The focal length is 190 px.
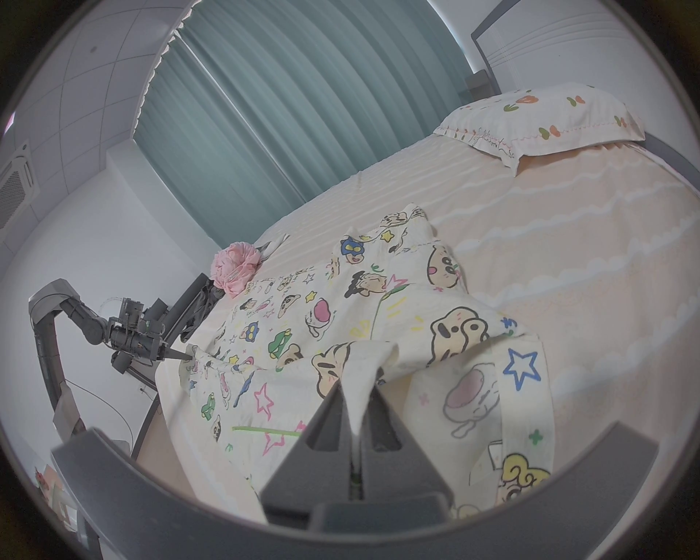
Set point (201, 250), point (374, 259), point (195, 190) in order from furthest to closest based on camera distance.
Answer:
point (201, 250)
point (195, 190)
point (374, 259)

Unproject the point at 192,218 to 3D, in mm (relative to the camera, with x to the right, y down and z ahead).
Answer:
(-2153, -837, 2038)

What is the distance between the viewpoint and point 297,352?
205 millimetres

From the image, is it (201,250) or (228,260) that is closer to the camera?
(228,260)

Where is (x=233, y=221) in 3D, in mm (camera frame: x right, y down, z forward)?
(-1390, -695, 1972)

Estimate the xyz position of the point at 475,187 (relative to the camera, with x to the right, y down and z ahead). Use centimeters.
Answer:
(20.3, -14.9, 25.2)

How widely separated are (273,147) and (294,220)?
0.888 meters

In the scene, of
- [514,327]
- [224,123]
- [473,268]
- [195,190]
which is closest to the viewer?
[514,327]

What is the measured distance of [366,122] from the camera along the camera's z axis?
1.108m

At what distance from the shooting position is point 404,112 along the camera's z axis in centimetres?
100.9

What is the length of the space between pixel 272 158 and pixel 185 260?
1784 millimetres

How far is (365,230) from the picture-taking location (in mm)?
364

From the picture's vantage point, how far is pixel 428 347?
114 millimetres

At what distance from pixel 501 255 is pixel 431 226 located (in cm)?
11.5

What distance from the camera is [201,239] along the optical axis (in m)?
2.148

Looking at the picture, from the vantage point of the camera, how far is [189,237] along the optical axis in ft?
6.622

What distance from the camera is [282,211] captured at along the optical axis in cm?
176.3

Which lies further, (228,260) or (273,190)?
(273,190)

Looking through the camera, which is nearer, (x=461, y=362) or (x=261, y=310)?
(x=461, y=362)

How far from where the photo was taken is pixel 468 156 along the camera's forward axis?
355mm

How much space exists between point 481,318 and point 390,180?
1.783 ft

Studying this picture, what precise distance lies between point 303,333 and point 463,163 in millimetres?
463

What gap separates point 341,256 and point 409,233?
4.06 inches
